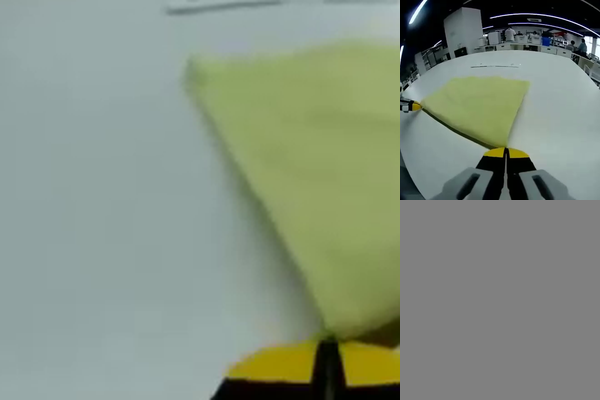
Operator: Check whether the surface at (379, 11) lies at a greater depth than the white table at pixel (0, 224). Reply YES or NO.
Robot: YES
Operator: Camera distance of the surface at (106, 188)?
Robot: The surface at (106, 188) sits about 199 mm away.
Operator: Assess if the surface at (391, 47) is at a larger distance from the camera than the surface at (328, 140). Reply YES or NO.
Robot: YES
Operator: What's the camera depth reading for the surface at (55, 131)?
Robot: 242 mm or so.
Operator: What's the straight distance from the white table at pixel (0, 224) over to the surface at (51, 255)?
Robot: I'd say 46 mm.
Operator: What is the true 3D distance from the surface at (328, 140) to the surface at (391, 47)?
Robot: 157 mm
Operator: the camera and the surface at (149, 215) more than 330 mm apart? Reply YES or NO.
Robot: NO
